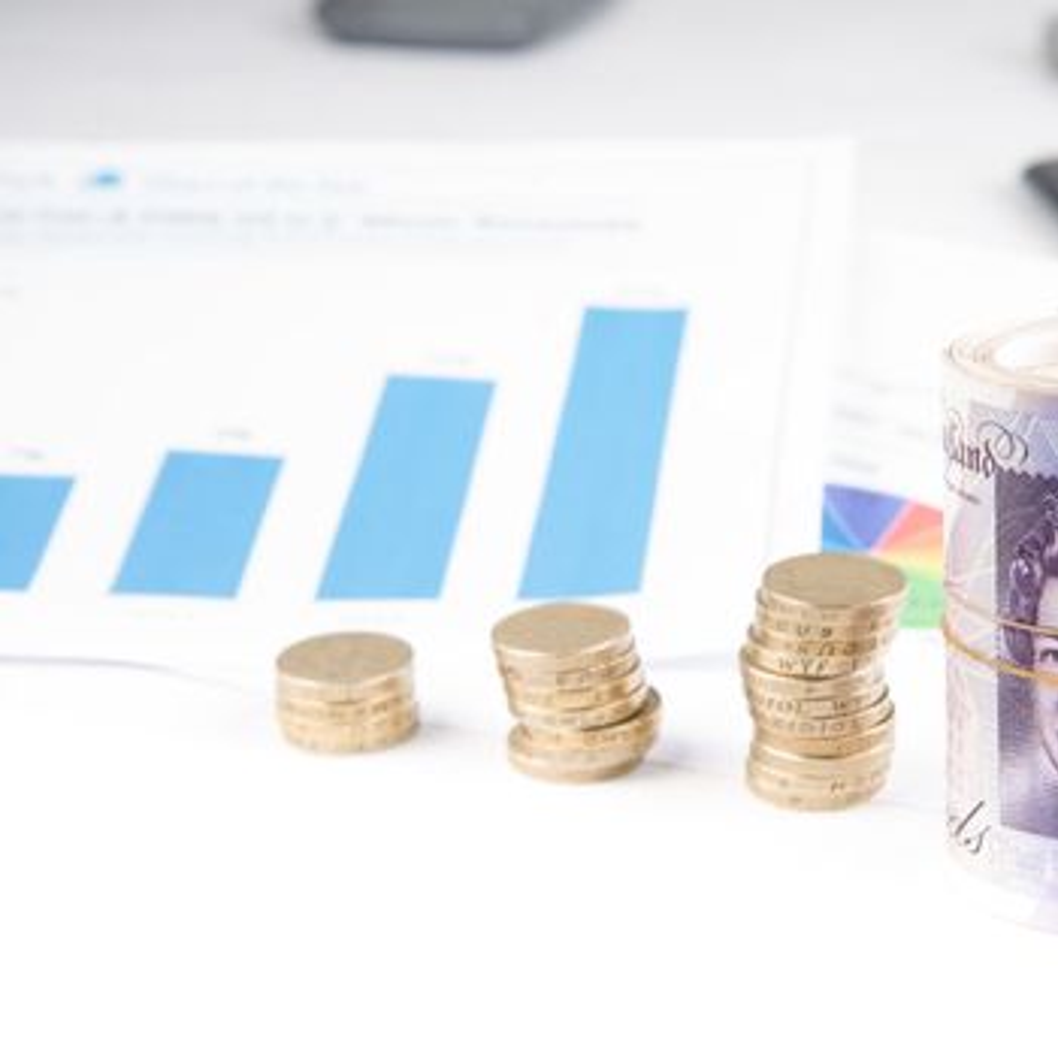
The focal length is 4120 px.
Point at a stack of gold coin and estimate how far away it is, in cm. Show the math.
Location: (820, 681)
Edge pixels: (811, 808), (832, 554)
Size in pixels = √((832 - 811)² + (808 - 554)²) = 255 px
Physical size ≈ 4.0 cm
Distance from the camera = focal length · physical size / size in pixels = 4120 · 4.0 / 255 = 64.6 cm
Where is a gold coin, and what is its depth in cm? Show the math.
Location: (835, 584)
Edge pixels: (763, 584), (905, 587)
Size in pixels = √((905 - 763)² + (587 - 584)²) = 142 px
Physical size ≈ 2.2 cm
Distance from the camera = focal length · physical size / size in pixels = 4120 · 2.2 / 142 = 63.8 cm
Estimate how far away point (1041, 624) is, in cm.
59.1
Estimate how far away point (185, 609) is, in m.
0.707
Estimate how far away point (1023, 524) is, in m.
0.587
